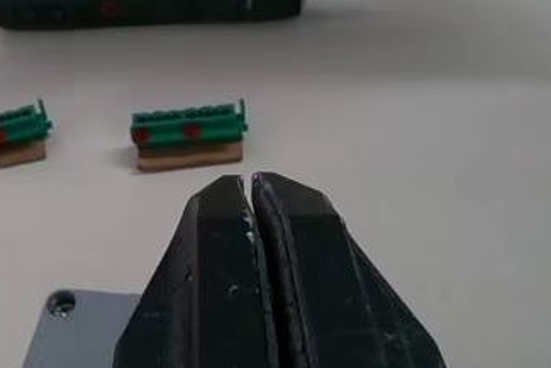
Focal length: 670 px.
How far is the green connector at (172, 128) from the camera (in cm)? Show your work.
Physical size: about 4.8 cm
Edge pixels: (130, 134), (245, 120)
Apparent size = sqrt((245 - 130)^2 + (134 - 120)^2) = 116 px
Distance = focal length * physical size / apparent size = 670 * 4.8 / 116 = 27.7 cm
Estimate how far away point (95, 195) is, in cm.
27.5
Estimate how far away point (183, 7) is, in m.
0.35
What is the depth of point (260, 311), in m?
0.07
